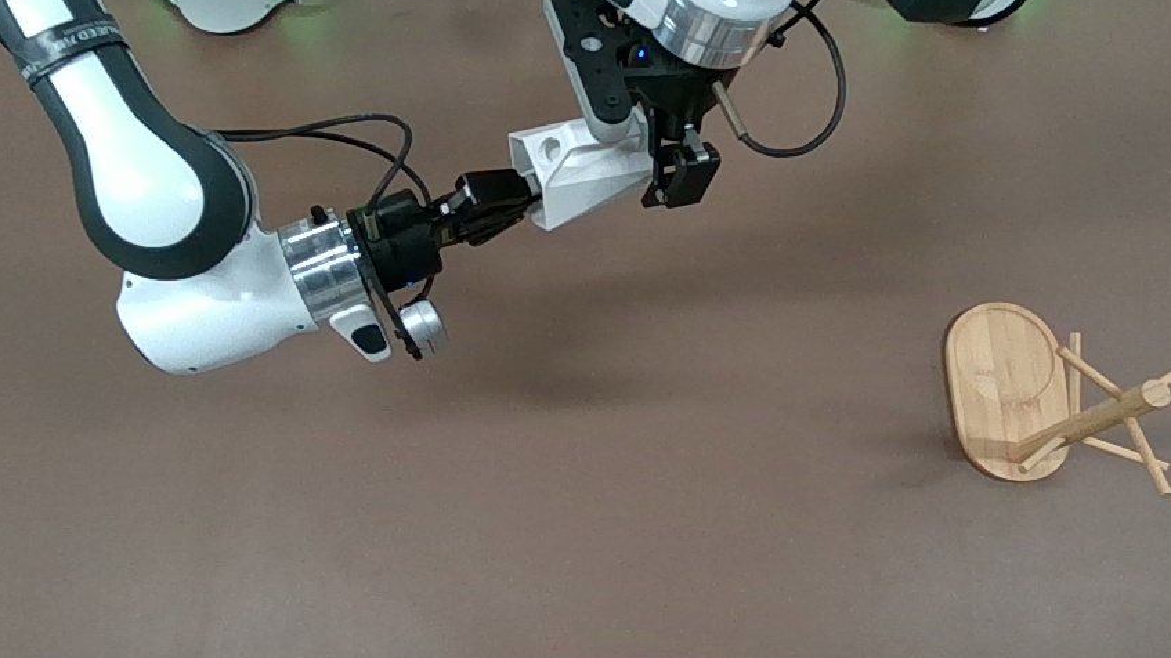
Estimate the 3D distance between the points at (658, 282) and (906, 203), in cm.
34.5
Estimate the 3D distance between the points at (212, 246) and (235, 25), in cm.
82.1
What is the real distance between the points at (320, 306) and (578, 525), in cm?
47.8
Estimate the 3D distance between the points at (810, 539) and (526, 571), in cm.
32.9
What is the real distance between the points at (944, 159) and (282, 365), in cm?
90.7
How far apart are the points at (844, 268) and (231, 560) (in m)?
0.824
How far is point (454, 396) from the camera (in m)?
1.112
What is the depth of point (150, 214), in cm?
57.0
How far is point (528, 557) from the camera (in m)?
1.042
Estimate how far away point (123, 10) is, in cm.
132.0
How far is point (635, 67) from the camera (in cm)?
62.5
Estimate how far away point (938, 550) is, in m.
1.029
